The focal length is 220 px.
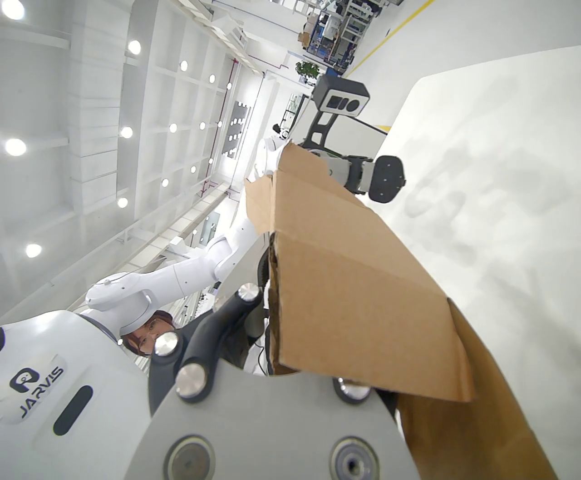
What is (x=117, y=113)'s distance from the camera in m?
3.659

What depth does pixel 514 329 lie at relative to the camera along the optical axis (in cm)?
16.3

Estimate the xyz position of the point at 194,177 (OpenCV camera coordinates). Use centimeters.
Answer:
(-268.6, -146.3, 635.5)

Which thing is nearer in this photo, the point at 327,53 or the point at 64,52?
the point at 64,52

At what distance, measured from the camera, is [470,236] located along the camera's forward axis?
0.770 ft

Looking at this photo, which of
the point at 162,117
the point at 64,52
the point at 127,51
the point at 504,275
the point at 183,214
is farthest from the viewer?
the point at 183,214

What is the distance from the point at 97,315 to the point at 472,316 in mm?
643

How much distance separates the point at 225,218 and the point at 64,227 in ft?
11.364

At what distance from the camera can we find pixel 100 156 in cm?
369.5

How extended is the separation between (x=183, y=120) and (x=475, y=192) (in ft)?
20.000

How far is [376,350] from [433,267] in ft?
0.881

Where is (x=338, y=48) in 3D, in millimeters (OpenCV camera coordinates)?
(870, -2932, 3448)

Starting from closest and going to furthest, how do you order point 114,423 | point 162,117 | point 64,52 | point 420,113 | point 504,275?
point 504,275
point 114,423
point 420,113
point 64,52
point 162,117

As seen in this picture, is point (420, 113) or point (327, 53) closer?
point (420, 113)

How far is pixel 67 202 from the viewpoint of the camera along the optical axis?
3.469 meters

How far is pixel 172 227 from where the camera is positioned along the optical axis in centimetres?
585.4

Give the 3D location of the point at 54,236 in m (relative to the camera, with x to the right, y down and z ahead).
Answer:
(-3.843, 0.176, 3.328)

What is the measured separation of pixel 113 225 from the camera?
4.399 m

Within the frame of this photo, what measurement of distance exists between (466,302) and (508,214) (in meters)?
0.098

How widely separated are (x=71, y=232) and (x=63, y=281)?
0.882 metres

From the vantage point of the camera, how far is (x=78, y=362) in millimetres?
305

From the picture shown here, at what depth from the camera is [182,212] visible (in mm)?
6253

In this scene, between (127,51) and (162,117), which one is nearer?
(127,51)
